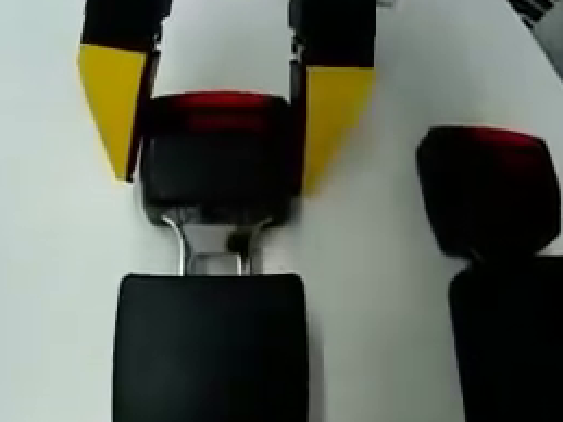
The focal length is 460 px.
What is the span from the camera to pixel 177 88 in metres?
0.19

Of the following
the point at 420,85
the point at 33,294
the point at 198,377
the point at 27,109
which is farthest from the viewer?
the point at 420,85

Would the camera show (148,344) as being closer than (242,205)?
Yes

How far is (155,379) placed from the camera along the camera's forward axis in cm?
10.4

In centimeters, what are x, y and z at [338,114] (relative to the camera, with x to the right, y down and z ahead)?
(1.9, -3.1, 14.7)

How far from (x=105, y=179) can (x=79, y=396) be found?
0.265ft

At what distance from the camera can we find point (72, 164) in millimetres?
166

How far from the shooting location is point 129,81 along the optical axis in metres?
0.14

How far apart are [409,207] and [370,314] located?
0.153 feet

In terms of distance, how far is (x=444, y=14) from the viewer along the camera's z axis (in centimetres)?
24.6

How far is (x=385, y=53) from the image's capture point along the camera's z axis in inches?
8.58

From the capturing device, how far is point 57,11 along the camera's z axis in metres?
0.21

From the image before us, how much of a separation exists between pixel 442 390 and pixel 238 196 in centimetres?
9.5

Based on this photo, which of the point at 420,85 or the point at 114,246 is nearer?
the point at 114,246

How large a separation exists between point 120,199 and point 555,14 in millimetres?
292

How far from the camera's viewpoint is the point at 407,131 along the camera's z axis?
194 mm

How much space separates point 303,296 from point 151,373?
4.4 cm

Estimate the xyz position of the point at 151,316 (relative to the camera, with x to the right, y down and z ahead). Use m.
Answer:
(-0.032, 0.027, 0.110)

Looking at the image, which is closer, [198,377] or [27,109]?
[198,377]

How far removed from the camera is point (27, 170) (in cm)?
16.3

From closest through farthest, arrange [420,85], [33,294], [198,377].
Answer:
[198,377] < [33,294] < [420,85]

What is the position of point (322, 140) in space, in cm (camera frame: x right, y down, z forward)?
(1.4, -2.3, 15.2)

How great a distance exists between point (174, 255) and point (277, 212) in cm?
3.8
